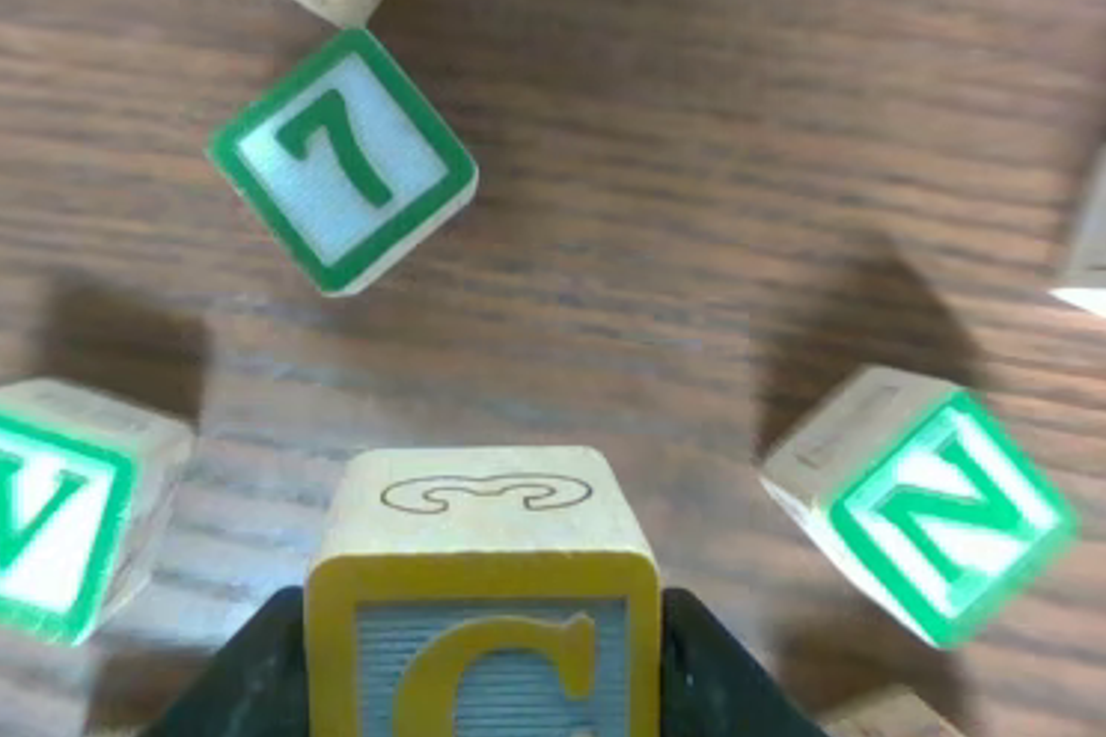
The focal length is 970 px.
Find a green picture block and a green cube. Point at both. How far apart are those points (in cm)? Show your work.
Green picture block: at (929, 509), depth ≈ 14.4 cm
Green cube: at (340, 156), depth ≈ 14.2 cm
Difference in the image plane ≈ 10.2 cm
Depth difference = 14.4 - 14.2 = 0.2 cm
Straight-line distance = √(difference in the image plane² + depth difference²) = √(10.2² + 0.2²) = 10.2 cm
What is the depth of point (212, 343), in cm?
17.2
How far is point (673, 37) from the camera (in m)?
0.172
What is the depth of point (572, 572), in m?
0.081
